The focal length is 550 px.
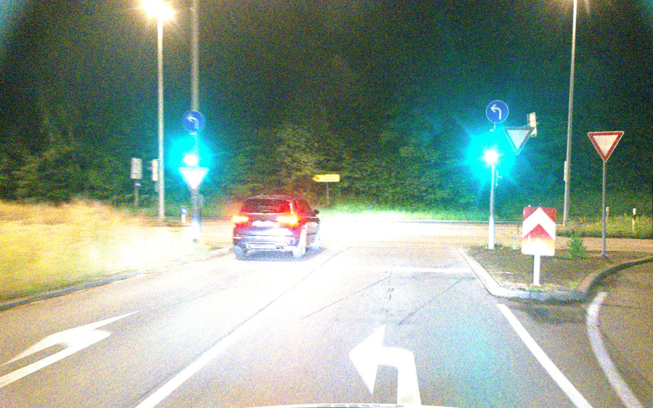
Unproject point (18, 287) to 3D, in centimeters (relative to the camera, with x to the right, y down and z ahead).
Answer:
(-430, 113, 753)

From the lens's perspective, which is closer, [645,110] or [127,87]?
[645,110]

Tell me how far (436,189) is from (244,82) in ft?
61.3

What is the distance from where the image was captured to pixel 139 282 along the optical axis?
974 cm

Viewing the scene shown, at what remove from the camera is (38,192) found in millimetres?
45398

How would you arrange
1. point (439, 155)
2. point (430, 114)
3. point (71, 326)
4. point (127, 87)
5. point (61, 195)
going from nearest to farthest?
point (71, 326) < point (439, 155) < point (430, 114) < point (61, 195) < point (127, 87)

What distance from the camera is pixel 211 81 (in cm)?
5008

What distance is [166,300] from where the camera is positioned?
8131 mm

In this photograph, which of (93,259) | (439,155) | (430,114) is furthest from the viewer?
(430,114)

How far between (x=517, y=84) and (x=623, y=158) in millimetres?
9628

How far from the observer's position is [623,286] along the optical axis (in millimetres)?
10028

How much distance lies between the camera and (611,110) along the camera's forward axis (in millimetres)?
39737

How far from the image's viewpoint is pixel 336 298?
8622 millimetres

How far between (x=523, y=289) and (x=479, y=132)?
32608 mm

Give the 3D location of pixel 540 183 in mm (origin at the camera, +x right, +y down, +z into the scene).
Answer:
(15996, -1269, 42133)

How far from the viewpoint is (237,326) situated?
258 inches

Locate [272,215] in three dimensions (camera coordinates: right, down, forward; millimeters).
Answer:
(-1444, 339, 13420)

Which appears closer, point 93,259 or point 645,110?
point 93,259

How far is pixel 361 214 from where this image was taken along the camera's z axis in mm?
39484

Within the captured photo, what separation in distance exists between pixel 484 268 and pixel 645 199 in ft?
117

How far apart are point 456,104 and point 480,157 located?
6.25m

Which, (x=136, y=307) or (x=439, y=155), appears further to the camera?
(x=439, y=155)

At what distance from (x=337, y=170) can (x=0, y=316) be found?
37.5 meters
